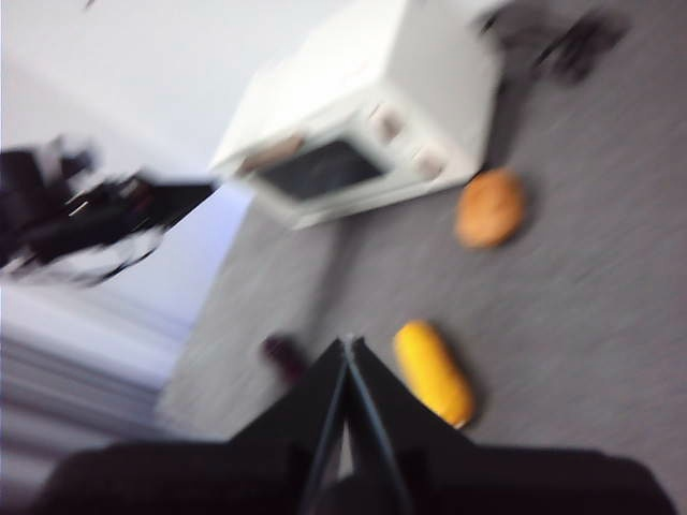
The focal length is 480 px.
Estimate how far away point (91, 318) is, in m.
1.463
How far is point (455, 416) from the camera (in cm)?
44.2
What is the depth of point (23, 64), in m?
1.183
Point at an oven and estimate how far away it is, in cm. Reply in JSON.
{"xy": [365, 119], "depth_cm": 54.0}
